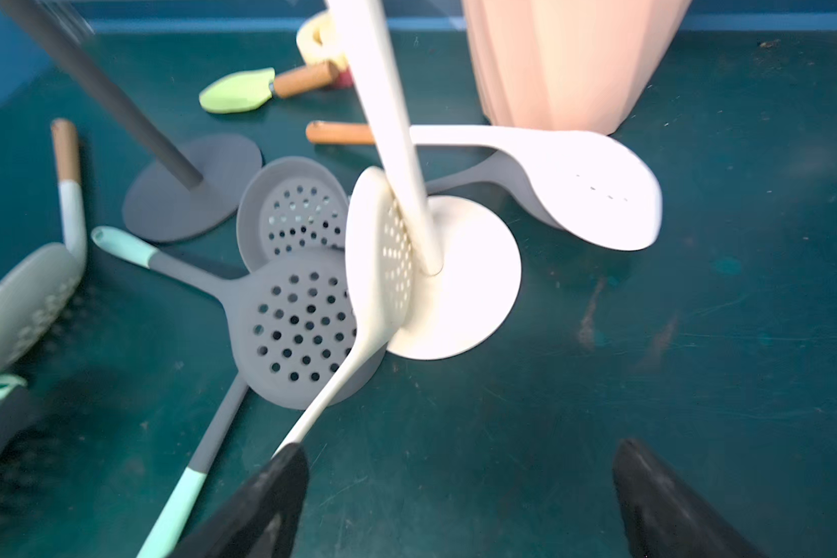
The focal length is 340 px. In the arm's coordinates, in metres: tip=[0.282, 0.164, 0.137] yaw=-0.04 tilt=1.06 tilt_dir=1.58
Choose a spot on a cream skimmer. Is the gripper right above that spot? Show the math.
Cream skimmer: at (382, 257)
Where the gripper would land: (479, 491)
Offset right in the picture ~ -0.049 m
Offset up in the picture ~ 0.103 m
Picture right, in the arm's axes = (cos(yaw), sin(yaw)) = (cos(-0.04), sin(-0.04)) = (0.999, -0.040)
Picture up, in the arm's axes = (-sin(yaw), cos(yaw)) = (0.040, 0.999)
Move = offset right * picture right + offset up * picture up = -0.049 * (0.999, -0.040) + 0.103 * (0.040, 0.999) = (-0.045, 0.105) m
Goal = tip + move = (0.282, 0.164) + (-0.045, 0.105) = (0.237, 0.269) m
Length of the move = sqrt((-0.045)**2 + 0.105**2) = 0.114 m
Lined up (within 0.02 m)? 0.114 >= 0.02, so no
